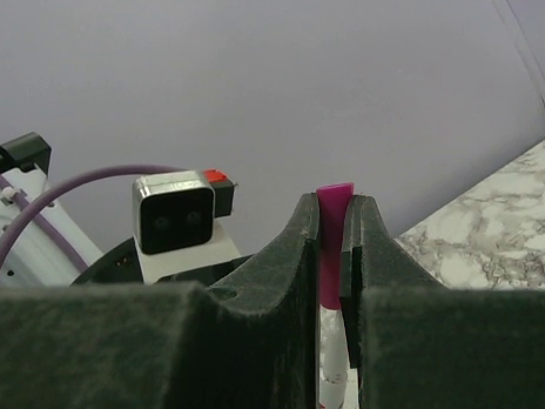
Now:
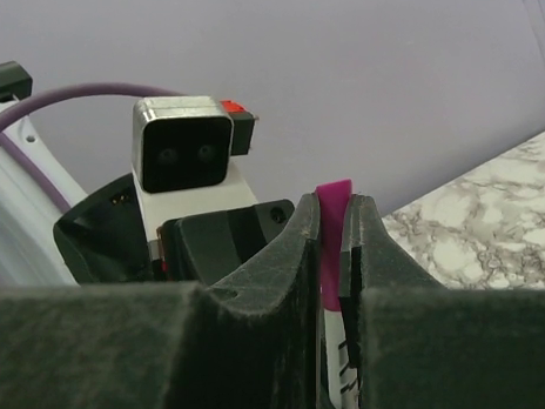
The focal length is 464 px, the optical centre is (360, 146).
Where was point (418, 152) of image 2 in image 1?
[419, 175]
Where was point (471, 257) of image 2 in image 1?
[476, 269]
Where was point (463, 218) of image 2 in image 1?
[466, 233]
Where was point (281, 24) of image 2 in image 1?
[275, 66]
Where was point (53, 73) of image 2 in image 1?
[67, 133]
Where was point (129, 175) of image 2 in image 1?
moved
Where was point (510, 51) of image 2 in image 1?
[496, 69]
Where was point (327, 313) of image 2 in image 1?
moved
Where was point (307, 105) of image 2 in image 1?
[306, 140]
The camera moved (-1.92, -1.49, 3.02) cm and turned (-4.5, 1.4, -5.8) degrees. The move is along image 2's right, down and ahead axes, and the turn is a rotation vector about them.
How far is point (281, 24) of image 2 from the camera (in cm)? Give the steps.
Same point in image 1: (275, 66)
Lens distortion: small
Corrected for the turn = (275, 66) rotated by (4.5, -1.4, 5.8) degrees = (272, 18)
Parallax in x = 272 - 281 = -9 px, too small to triangulate
Estimated depth ≈ 71.3 cm
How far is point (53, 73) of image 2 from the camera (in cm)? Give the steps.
Same point in image 1: (67, 133)
Lens distortion: small
Corrected for the turn = (67, 133) rotated by (4.5, -1.4, 5.8) degrees = (53, 65)
Parallax in y = 65 - 73 = -8 px, too small to triangulate
Estimated depth ≈ 62.3 cm
